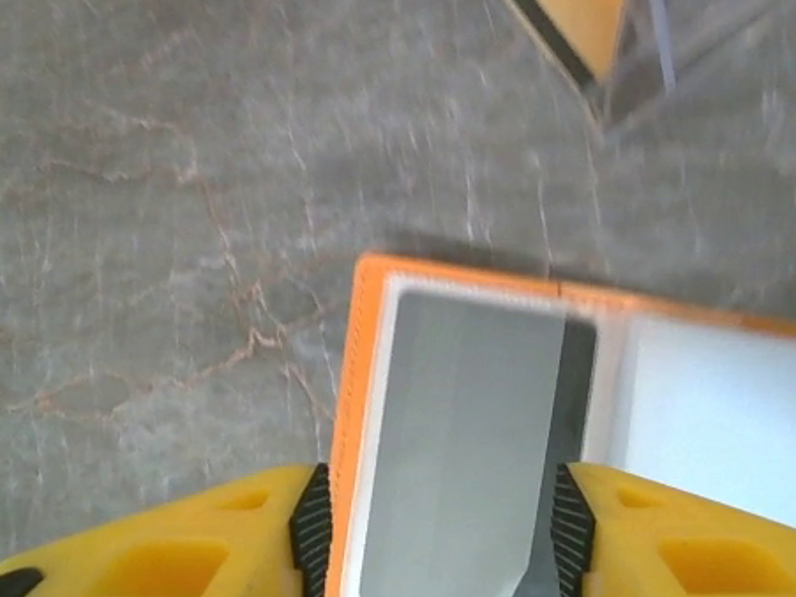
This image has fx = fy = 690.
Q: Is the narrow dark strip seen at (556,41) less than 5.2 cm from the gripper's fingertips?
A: nope
